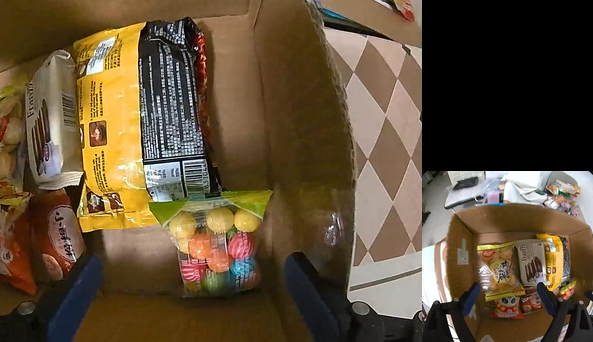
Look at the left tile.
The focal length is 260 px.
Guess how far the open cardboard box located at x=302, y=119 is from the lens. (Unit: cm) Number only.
12
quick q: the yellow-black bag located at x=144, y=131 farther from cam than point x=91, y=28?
no
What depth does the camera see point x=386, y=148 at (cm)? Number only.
20
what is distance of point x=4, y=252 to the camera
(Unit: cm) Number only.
15
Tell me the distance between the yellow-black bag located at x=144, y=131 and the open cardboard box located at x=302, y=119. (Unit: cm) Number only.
9
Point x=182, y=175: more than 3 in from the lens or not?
yes
